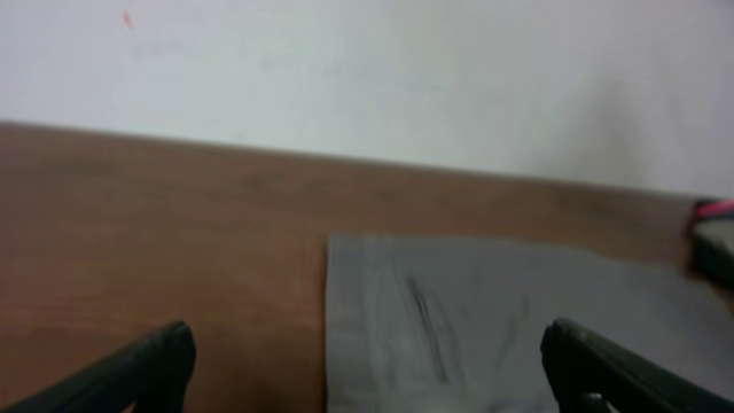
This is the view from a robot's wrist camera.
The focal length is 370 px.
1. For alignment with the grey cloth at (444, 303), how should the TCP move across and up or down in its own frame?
right: 8.5 cm and down: 21.0 cm
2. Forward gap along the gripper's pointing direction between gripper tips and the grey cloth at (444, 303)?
26.0 cm
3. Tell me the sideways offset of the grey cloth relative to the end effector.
right: 8.5 cm
